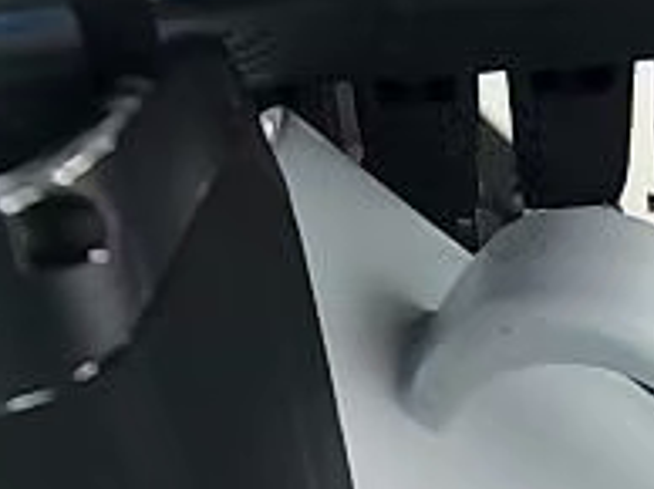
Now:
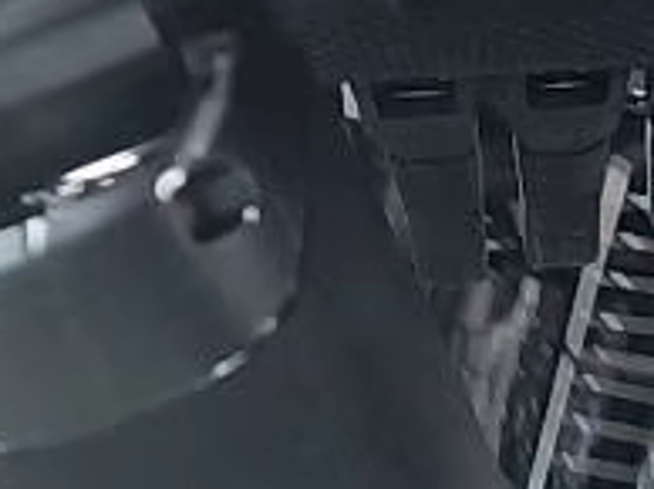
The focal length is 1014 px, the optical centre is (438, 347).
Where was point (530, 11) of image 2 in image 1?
on the gripper
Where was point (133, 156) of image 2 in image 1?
moved
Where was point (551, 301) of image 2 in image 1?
out of view
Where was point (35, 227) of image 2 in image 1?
moved
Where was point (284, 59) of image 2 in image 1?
on the gripper
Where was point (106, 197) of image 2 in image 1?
moved
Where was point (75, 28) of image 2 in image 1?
moved
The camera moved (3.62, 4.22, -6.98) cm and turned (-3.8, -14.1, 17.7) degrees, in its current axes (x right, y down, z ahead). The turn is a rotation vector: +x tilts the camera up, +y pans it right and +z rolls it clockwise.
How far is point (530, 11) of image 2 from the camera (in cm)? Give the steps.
Same point in image 1: it moves with the camera, so can't triangulate
Depth ≈ 6.7 cm
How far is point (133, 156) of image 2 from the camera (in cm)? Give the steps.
Same point in image 1: it moved, so can't triangulate
Depth ≈ 5.5 cm
